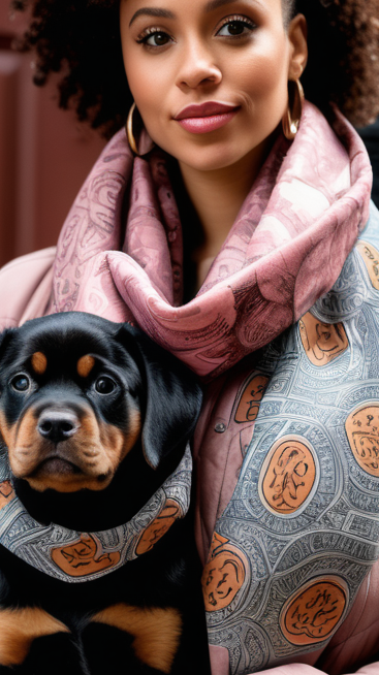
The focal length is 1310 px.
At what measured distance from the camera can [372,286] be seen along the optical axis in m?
1.38

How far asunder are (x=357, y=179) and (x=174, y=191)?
0.77 ft

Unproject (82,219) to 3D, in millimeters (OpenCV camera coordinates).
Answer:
(-123, -134, 1500)

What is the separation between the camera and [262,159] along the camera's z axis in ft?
4.98

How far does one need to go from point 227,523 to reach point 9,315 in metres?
0.44

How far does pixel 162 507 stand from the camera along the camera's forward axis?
4.10ft

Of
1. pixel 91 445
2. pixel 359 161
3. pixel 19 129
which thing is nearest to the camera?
pixel 91 445

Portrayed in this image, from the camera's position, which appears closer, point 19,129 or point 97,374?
point 97,374

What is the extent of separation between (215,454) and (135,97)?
1.39 ft

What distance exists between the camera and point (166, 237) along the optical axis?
1.50 meters

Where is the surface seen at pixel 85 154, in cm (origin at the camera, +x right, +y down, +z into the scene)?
(-26, -45, 328)

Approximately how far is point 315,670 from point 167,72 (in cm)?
65

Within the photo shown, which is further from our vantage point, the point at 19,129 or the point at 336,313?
the point at 19,129

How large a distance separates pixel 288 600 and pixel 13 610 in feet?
0.90

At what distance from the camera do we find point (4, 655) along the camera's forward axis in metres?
1.30

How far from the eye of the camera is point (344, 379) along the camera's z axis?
1.31m

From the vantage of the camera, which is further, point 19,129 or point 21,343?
point 19,129

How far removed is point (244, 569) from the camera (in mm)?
1249

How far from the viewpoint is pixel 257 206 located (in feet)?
4.74

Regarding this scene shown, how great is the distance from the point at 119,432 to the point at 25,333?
0.14m

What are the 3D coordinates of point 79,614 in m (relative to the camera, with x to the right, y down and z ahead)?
(-0.11, 0.27, 1.28)

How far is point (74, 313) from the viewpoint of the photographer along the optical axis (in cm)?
130

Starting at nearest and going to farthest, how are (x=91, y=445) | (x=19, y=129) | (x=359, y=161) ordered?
1. (x=91, y=445)
2. (x=359, y=161)
3. (x=19, y=129)
